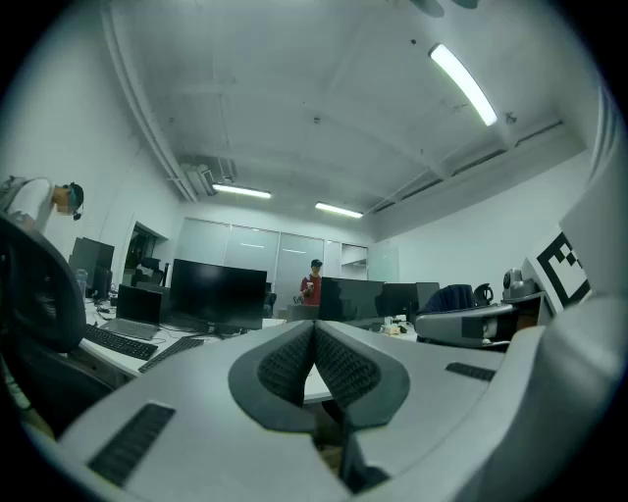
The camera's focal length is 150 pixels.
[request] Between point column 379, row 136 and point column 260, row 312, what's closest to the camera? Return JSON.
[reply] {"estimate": "point column 260, row 312"}
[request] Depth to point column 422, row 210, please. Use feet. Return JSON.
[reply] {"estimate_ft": 11.6}
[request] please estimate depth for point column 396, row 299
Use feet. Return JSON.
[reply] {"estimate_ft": 5.6}
